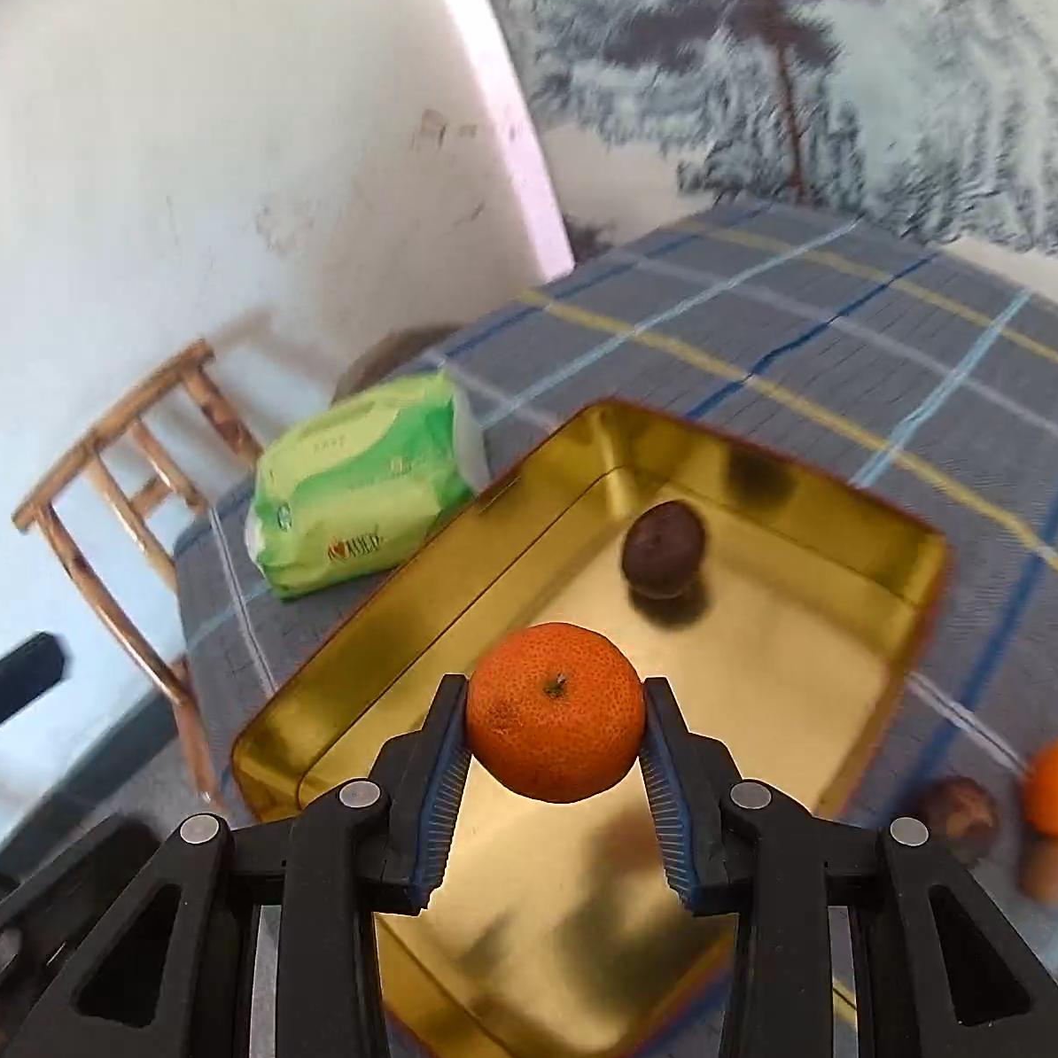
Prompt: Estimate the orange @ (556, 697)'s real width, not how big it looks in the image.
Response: 3.6 cm

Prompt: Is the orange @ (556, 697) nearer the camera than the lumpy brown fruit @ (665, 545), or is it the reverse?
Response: the orange

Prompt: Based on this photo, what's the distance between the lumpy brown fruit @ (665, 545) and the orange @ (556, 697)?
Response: 12.3 cm

